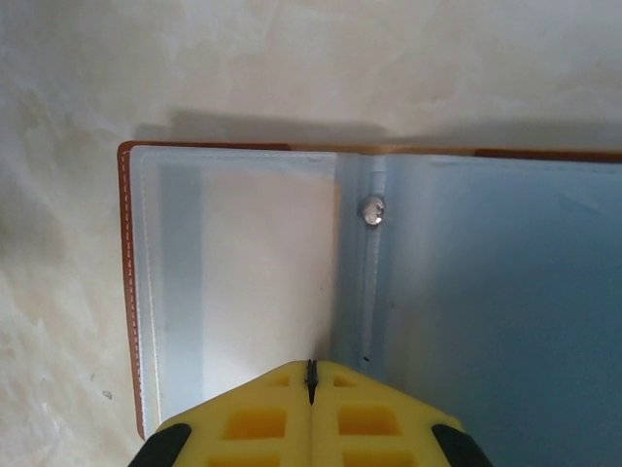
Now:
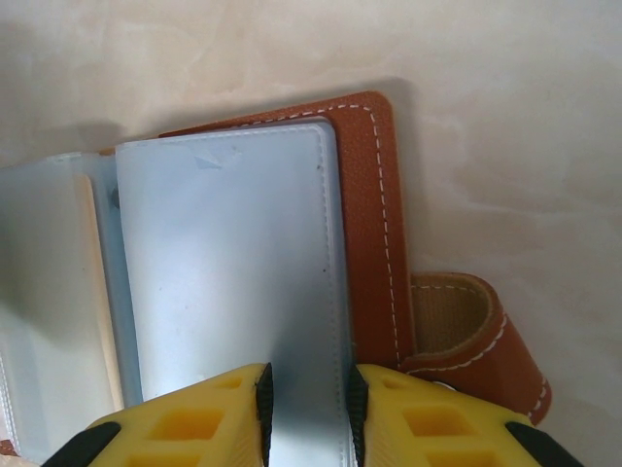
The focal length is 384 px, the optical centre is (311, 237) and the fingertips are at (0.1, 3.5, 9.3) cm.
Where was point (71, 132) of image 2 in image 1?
[216, 127]
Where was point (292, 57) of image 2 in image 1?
[525, 69]
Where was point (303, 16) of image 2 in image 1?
[551, 19]
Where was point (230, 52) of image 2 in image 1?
[439, 55]
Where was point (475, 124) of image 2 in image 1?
out of view
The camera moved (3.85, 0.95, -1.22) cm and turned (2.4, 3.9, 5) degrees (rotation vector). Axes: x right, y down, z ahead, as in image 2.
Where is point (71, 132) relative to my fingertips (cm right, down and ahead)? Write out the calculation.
In image 1: (216, 127)
Lens distortion: small
Corrected for the turn = (216, 127) rotated by (-2.4, -3.9, -5) degrees = (180, 152)
Shift in x = 180 - 71 = 109 px
Pixels from centre = 180 - 311 = -131 px
Depth = (focal length · move right - pixels from centre · move ahead) / shift = (384 · 3.85 - (-131) · (-1.22)) / 109 = (1478.4 - 159.82) / 109 = 1318.58 / 109 = 12.1 cm
Right of the camera = (x - centre x) · depth / focal length = (71 - 311) · 12.1 / 384 = -7.6 cm
Down from the camera = (y - centre y) · depth / focal length = (132 - 237) · 12.1 / 384 = -3.3 cm
From the fingertips = (right, down, depth) - fingertips = (-7.6, -3.3, 12.1) - (0.1, 3.5, 9.3) = (-7.7, -6.8, 2.8) cm
Between the fingers? no
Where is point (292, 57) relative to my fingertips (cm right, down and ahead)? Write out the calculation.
In image 1: (525, 69)
Lens distortion: small
Corrected for the turn = (525, 69) rotated by (-2.4, -3.9, -5) degrees = (475, 77)
Shift in x = 475 - 292 = 183 px
Pixels from centre = 475 - 311 = 164 px
Depth = (focal length · move right - pixels from centre · move ahead) / shift = (384 · 3.85 - 164 · (-1.22)) / 183 = (1478.4 - (-200.08)) / 183 = 1678.48 / 183 = 9.2 cm
Right of the camera = (x - centre x) · depth / focal length = (292 - 311) · 9.2 / 384 = -0.5 cm
Down from the camera = (y - centre y) · depth / focal length = (57 - 237) · 9.2 / 384 = -4.3 cm
From the fingertips = (right, down, depth) - fingertips = (-0.5, -4.3, 9.2) - (0.1, 3.5, 9.3) = (-0.6, -7.8, -0.1) cm
Between the fingers? no
